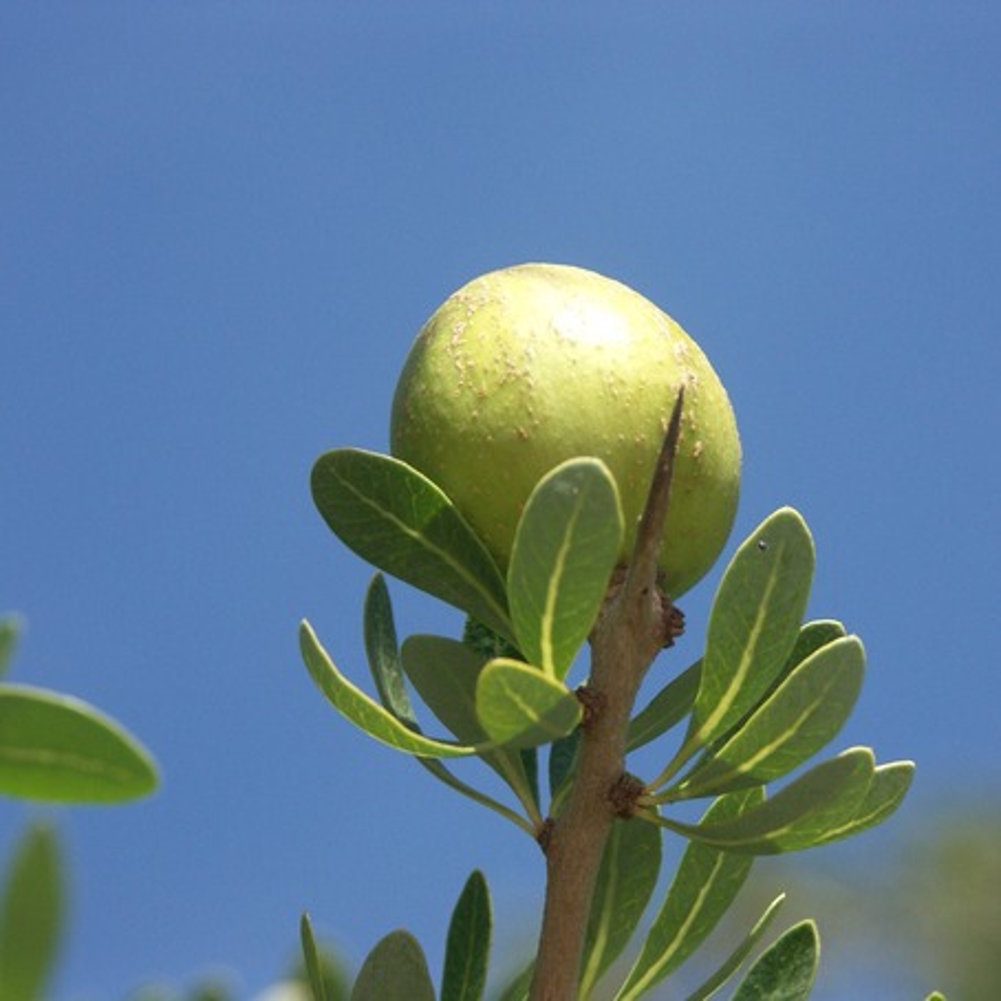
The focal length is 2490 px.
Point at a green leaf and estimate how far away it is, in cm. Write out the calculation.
Location: (755, 622)
Opposite edges: (708, 741), (794, 512)
Apparent size = sqrt((794 - 708)^2 + (741 - 512)^2) = 245 px
Actual size ≈ 2.7 cm
Distance from the camera = focal length * actual size / apparent size = 2490 * 2.7 / 245 = 27.4 cm
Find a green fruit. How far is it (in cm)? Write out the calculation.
Location: (563, 406)
Opposite edges: (417, 345), (739, 477)
Apparent size = sqrt((739 - 417)^2 + (477 - 345)^2) = 348 px
Actual size ≈ 4.1 cm
Distance from the camera = focal length * actual size / apparent size = 2490 * 4.1 / 348 = 29.3 cm
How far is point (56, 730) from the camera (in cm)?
19.3
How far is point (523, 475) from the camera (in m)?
0.287
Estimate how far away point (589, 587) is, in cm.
26.2
